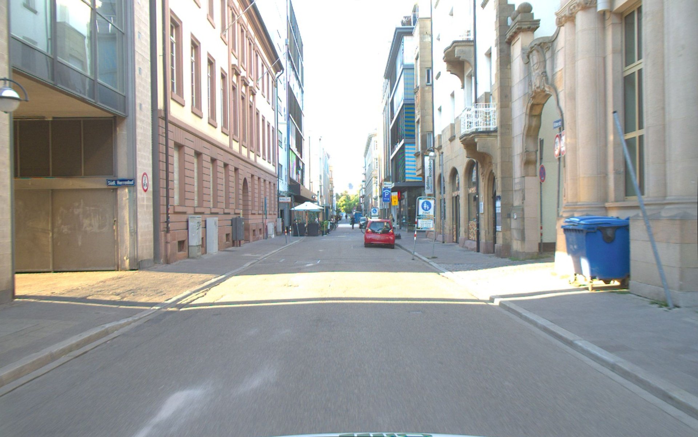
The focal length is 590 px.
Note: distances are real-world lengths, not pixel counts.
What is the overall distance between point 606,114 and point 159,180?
43.8 ft

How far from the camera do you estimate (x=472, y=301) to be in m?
11.3

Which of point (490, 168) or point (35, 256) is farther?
point (490, 168)

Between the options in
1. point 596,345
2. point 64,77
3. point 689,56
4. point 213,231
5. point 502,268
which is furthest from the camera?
point 213,231

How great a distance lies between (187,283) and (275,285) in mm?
2329

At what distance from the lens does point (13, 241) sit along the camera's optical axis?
10.6 m

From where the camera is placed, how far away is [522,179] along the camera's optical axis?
19.2 metres

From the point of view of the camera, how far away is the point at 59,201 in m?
16.6

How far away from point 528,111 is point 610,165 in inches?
232

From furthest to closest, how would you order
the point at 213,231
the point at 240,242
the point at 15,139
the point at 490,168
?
the point at 240,242 → the point at 213,231 → the point at 490,168 → the point at 15,139

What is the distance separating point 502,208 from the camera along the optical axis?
20124mm

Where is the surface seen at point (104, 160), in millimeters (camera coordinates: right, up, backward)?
(-7922, 1653, -18608)

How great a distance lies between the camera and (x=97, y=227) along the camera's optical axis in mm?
16991

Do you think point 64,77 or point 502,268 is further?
point 502,268

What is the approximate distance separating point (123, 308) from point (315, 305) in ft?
11.6

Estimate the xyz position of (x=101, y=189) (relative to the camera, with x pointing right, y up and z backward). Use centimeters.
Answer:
(-727, 71, -1688)

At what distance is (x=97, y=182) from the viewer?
1684 cm

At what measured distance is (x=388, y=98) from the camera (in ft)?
247

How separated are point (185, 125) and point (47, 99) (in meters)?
7.58

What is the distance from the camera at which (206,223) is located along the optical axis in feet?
81.4

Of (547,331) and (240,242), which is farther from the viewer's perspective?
(240,242)

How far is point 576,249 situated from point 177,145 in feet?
49.0

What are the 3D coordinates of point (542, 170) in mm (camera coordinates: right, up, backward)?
(6189, 1382, -19330)
